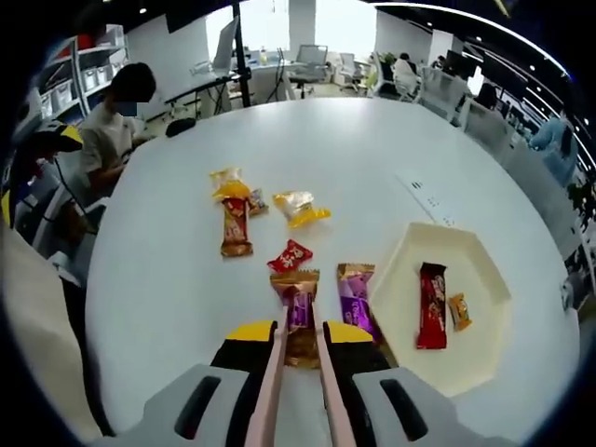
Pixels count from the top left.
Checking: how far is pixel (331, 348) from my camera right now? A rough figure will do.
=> about 7 centimetres
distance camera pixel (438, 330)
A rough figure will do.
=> about 14 centimetres
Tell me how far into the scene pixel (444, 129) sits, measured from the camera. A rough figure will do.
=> about 50 centimetres
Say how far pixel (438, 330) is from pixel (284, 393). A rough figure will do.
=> about 16 centimetres
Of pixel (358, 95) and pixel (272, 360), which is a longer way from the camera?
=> pixel (358, 95)
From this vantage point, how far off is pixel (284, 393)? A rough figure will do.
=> about 13 centimetres
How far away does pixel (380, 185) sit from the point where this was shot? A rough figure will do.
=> about 29 centimetres
